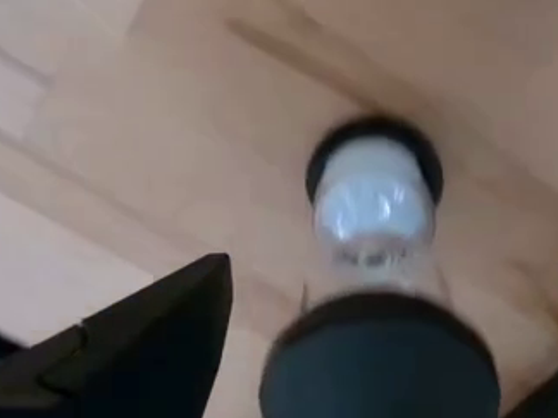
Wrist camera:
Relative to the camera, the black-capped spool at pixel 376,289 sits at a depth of 10.4 cm.
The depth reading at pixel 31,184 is 21.6 cm.
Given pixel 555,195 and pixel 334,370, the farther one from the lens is pixel 555,195.
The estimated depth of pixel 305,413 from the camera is 11.0 cm.
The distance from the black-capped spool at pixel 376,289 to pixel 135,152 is 12.5 cm.
